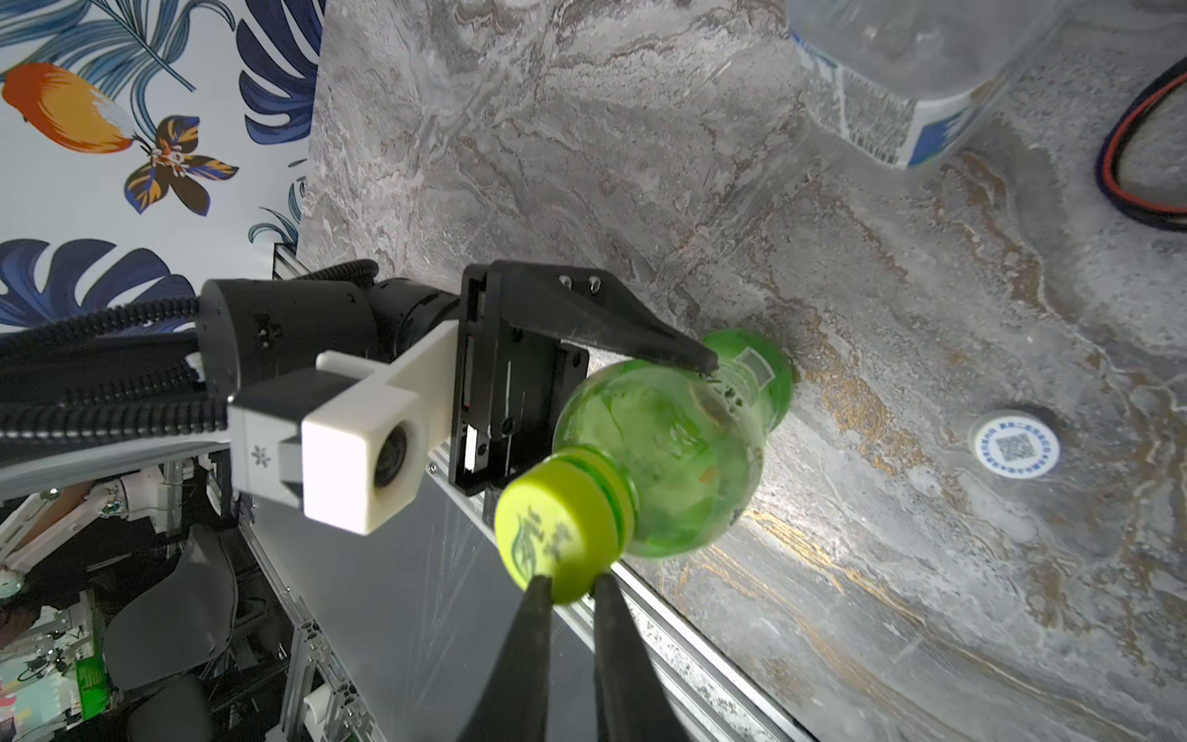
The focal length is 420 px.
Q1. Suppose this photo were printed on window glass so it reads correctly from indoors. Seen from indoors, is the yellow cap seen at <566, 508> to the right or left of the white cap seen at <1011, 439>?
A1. Left.

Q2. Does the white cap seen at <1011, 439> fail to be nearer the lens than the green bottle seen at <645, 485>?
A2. Yes.

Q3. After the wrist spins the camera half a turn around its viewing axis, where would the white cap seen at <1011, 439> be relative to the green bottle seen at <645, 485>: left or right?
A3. Left.

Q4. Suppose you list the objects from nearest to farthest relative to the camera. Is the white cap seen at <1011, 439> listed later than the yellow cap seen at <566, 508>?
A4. Yes.

